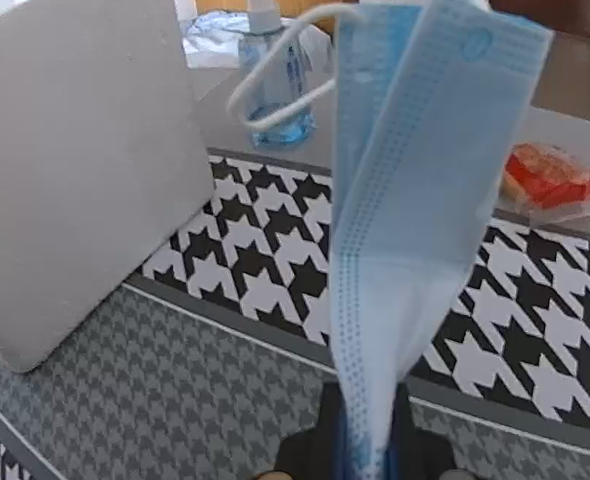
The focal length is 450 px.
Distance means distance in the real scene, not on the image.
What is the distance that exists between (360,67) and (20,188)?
161mm

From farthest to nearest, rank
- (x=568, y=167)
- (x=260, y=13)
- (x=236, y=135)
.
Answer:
(x=236, y=135) > (x=260, y=13) > (x=568, y=167)

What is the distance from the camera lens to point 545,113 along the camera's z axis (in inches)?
12.84

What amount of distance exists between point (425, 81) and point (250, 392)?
14.5 cm

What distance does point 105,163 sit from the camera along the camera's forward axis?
0.690ft

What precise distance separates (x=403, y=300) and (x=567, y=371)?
0.331 ft

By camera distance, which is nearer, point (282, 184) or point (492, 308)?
point (492, 308)

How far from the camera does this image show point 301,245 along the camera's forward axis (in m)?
0.245

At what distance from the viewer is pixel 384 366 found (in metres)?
0.110

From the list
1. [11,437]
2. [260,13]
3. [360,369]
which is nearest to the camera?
[360,369]

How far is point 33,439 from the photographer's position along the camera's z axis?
17.6cm

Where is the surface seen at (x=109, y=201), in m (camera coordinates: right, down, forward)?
(-0.097, -0.021, 0.220)

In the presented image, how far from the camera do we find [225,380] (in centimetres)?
18.9

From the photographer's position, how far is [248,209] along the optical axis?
0.906 ft

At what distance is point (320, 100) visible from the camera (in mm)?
376

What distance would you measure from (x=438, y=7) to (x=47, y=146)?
0.174 metres

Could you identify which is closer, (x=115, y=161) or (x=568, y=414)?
(x=568, y=414)

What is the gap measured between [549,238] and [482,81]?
176 millimetres

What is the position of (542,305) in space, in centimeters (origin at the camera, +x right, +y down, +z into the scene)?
(11.8, 3.0, 19.1)

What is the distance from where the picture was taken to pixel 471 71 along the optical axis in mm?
81

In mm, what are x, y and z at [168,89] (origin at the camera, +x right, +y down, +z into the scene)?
(-69, -80, 226)

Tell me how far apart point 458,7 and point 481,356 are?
149 mm

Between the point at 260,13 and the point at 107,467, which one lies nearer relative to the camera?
the point at 107,467
